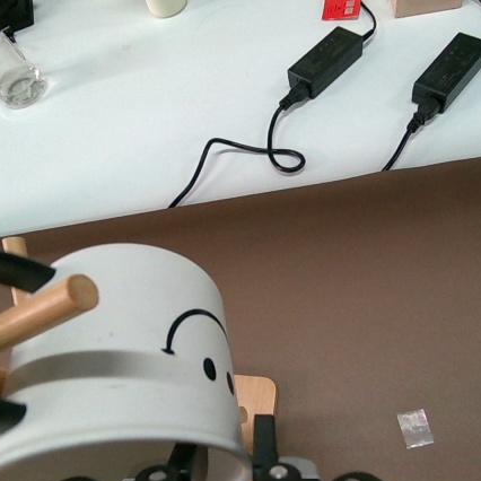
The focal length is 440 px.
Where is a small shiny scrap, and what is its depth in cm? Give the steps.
Location: (412, 427)
Opposite edges: (402, 432), (429, 424)
Span in the image = √((429 - 402)² + (432 - 424)²) = 28 px
Physical span ≈ 2.5 cm
Depth = focal length · physical span / span in the image = 440 · 2.5 / 28 = 39.3 cm
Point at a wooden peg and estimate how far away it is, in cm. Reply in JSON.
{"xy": [22, 321], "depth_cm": 11.1}
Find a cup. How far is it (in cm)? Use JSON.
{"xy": [117, 351], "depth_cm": 13.5}
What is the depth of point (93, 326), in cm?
13.9
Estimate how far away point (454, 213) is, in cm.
47.3
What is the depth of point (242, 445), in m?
0.147
